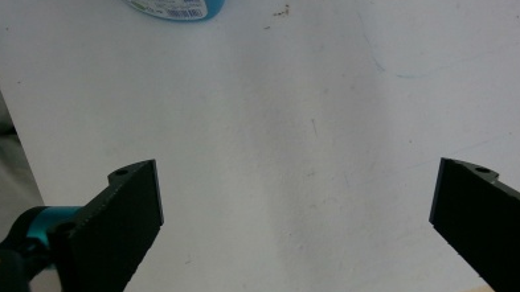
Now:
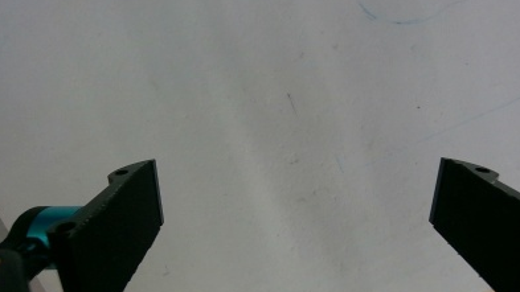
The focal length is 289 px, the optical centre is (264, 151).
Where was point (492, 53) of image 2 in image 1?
[465, 107]
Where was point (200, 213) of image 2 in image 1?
[226, 210]
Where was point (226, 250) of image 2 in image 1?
[245, 244]
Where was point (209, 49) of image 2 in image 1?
[254, 76]
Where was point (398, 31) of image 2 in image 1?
[400, 82]
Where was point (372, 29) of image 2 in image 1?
[381, 78]
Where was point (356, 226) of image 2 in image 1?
[355, 232]
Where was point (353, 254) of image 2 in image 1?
[351, 256]
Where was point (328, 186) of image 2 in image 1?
[336, 197]
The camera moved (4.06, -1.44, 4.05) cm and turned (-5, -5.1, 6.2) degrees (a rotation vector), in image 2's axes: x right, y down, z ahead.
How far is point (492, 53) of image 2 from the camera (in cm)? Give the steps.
Match in image 1: (465, 107)
Lens distortion: small
With the camera's turn undone = (465, 107) rotated by (5, 5.1, -6.2) degrees = (503, 52)
Disparity in x = 503 − 492 = 11 px
Pixels from centre = 503 − 264 = 239 px
Depth = (focal length × move right − pixels from centre × move ahead) ÷ disparity = (289 × 4.06 − 239 × 4.05) ÷ 11 = (1173.34 − 967.95) ÷ 11 = 205.39 ÷ 11 = 18.7 cm
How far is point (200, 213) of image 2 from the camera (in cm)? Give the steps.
Match in image 1: (226, 210)
Lens distortion: small
With the camera's turn undone = (226, 210) rotated by (5, 5.1, -6.2) degrees = (257, 186)
Disparity in x = 257 − 200 = 57 px
Pixels from centre = 257 − 264 = -7 px
Depth = (focal length × move right − pixels from centre × move ahead) ÷ disparity = (289 × 4.06 − (-7) × 4.05) ÷ 57 = (1173.34 − (-28.35)) ÷ 57 = 1201.69 ÷ 57 = 21.1 cm
